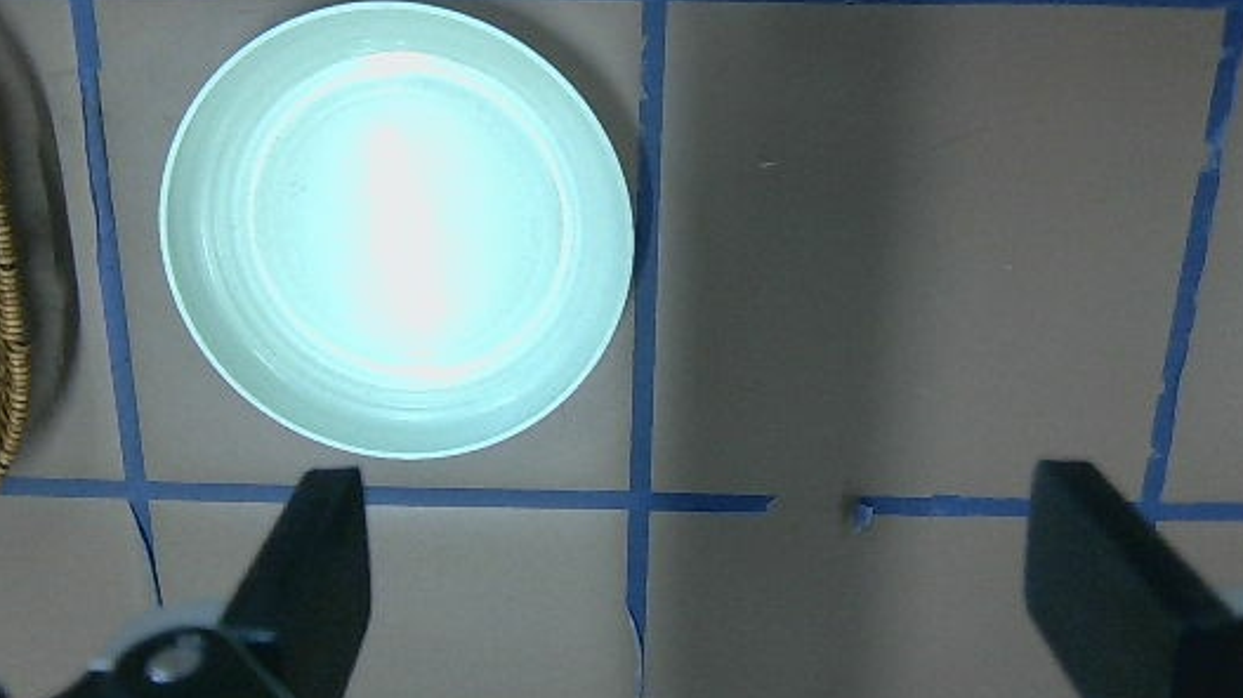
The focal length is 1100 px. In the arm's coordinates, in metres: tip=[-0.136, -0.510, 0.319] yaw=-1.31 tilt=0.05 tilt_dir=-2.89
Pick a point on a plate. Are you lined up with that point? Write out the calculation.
Plate: pixel (399, 220)
Where the gripper would land: (659, 129)
Offset right in the picture: about -0.112 m
Offset up in the picture: about -0.036 m
Picture right, in the arm's axes = (cos(yaw), sin(yaw)) = (cos(-1.31), sin(-1.31)) = (0.258, -0.966)
Picture up, in the arm's axes = (-sin(yaw), cos(yaw)) = (0.966, 0.258)
Move = offset right * picture right + offset up * picture up = -0.112 * (0.258, -0.966) + (-0.036) * (0.966, 0.258) = (-0.064, 0.099) m
Target = tip + move = (-0.136, -0.510) + (-0.064, 0.099) = (-0.200, -0.411) m
Distance to move = sqrt((-0.064)^2 + 0.099^2) = 0.118 m
Lined up (within 0.02 m)? 0.118 >= 0.02, so no
